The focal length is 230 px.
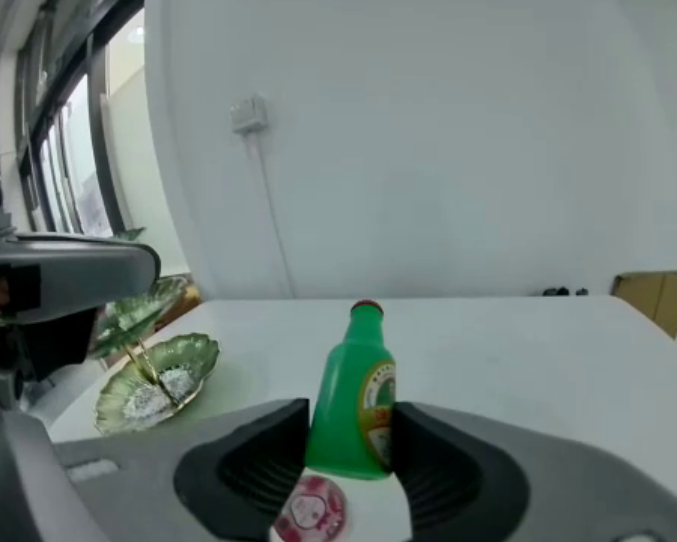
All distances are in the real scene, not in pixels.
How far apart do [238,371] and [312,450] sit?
0.324 metres

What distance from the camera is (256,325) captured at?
0.488m

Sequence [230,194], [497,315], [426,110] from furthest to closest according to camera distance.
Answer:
[230,194], [426,110], [497,315]

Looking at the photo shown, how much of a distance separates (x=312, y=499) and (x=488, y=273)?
0.607 meters

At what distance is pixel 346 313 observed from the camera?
0.476 metres

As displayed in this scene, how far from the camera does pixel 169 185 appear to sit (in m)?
0.621

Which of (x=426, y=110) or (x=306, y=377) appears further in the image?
(x=426, y=110)

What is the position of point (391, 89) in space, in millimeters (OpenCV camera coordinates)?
(117, -414, 438)

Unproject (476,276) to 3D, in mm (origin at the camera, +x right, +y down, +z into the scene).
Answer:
(364, 9, 544)

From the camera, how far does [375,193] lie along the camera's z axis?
1.751 ft

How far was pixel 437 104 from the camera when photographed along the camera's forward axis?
428 mm

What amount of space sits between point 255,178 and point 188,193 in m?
0.252

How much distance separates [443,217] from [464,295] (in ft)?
0.736

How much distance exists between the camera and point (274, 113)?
515mm

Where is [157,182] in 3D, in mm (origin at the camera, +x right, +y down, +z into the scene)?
(-973, -489, 1012)

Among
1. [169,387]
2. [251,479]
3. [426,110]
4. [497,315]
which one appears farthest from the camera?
[426,110]

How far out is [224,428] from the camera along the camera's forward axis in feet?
0.223

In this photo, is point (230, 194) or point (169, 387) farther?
point (230, 194)

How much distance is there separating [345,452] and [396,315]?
375mm

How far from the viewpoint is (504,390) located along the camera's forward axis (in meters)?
0.223

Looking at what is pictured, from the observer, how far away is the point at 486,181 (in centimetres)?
46.1

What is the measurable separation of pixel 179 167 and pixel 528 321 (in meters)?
0.973
